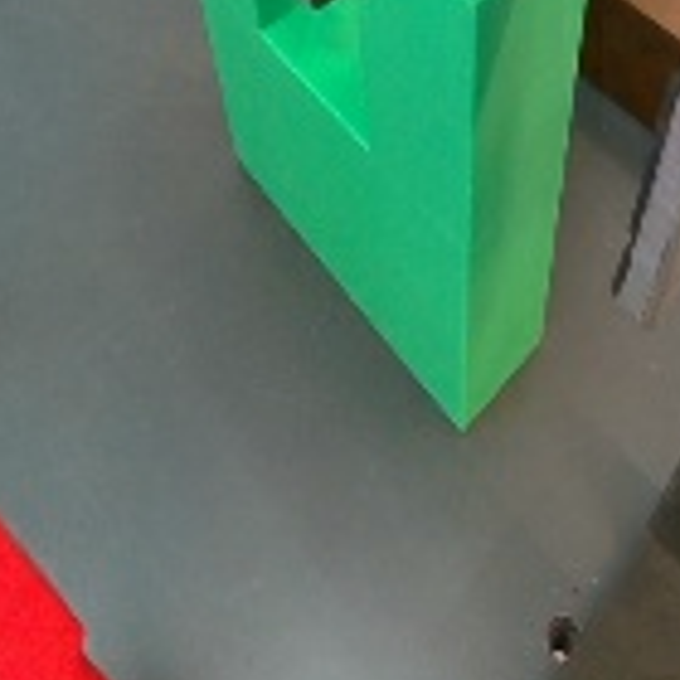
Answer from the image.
### Which one's nearer, the surface at (590, 284) or the surface at (488, 556)? Answer in JSON.
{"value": "surface at (488, 556)"}

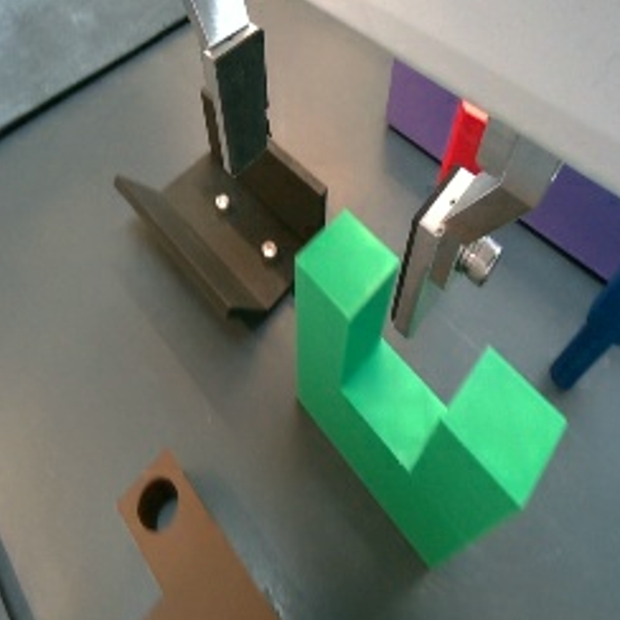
### Which one's nearer, the surface at (257, 224) or the surface at (285, 39)? Answer in JSON.
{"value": "surface at (257, 224)"}

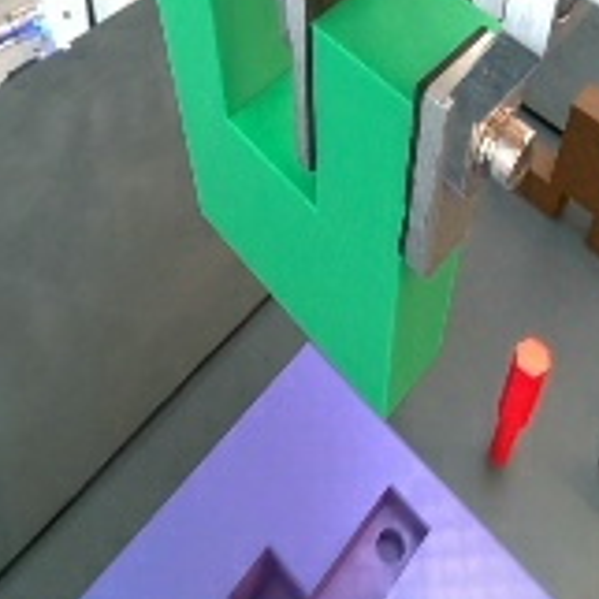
### Which one's nearer, the surface at (545, 79) or the surface at (161, 292)? Answer in JSON.
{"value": "surface at (161, 292)"}

